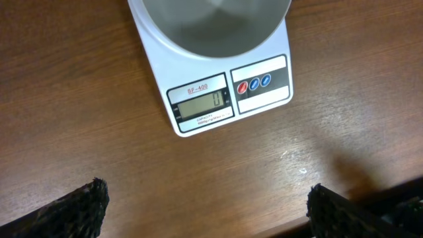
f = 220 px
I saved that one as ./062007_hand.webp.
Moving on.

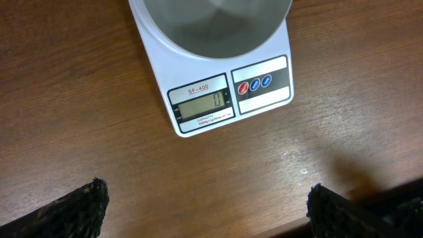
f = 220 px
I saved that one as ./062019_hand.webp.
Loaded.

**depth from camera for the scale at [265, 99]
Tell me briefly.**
It's roughly 0.259 m from the lens.

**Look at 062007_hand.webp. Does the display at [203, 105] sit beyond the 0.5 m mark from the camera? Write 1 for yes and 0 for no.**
0

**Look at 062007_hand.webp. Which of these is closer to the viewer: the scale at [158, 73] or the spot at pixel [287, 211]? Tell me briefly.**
The scale at [158, 73], it seems.

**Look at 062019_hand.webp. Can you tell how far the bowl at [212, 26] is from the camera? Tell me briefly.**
It's roughly 0.202 m from the lens.

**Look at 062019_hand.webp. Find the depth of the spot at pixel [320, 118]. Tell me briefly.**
The depth is 0.300 m.

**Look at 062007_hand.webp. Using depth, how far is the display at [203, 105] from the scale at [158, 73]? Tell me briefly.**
About 0.060 m.

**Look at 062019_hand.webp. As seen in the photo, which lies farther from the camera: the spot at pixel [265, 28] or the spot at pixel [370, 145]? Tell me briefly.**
My answer is the spot at pixel [370, 145].

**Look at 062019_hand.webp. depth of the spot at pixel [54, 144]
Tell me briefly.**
0.246 m, roughly.

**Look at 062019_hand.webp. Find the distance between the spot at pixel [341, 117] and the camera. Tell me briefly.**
Close to 0.306 m.

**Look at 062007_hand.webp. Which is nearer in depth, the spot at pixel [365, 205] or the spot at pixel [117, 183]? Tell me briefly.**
The closer one is the spot at pixel [117, 183].

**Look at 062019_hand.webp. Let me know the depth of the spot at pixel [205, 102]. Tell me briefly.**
0.245 m or so.

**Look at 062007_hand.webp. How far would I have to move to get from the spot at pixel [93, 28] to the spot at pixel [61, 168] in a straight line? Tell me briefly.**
My estimate is 0.167 m.

